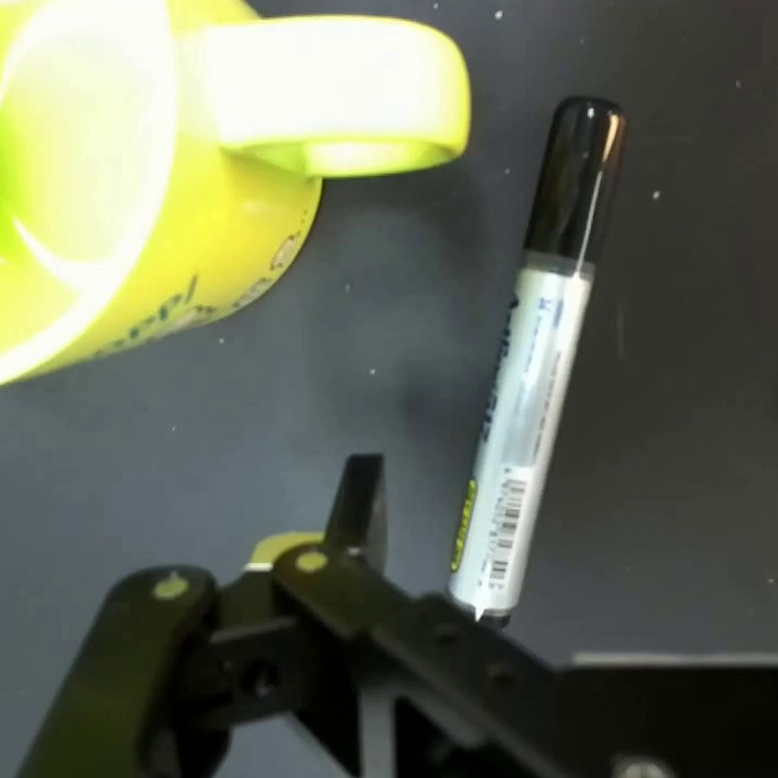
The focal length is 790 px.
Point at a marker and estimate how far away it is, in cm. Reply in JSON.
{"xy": [577, 176], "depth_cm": 17.9}
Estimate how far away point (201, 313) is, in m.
0.17
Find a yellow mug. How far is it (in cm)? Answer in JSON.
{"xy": [44, 160], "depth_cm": 18.8}
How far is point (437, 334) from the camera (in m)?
0.20
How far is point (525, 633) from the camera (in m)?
0.22
